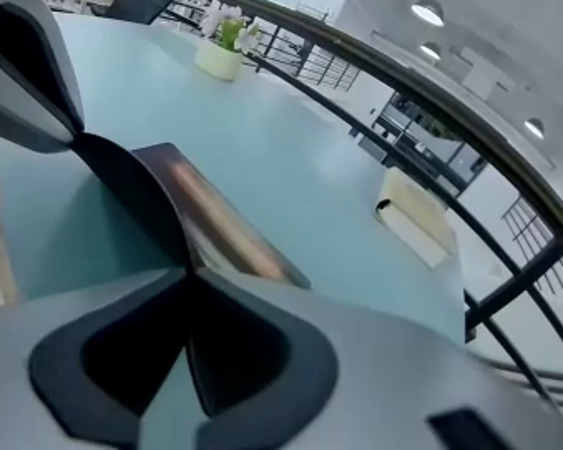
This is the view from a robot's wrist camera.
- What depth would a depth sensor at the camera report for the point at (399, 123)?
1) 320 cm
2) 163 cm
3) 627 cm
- 3
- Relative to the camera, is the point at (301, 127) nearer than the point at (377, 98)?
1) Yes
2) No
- 1
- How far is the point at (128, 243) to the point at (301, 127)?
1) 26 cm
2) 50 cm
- 2
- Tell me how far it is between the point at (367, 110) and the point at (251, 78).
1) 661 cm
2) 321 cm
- 1
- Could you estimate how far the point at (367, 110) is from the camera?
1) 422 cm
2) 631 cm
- 2
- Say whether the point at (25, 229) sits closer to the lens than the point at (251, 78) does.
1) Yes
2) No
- 1
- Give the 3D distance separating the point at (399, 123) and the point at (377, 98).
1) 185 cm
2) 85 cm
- 2
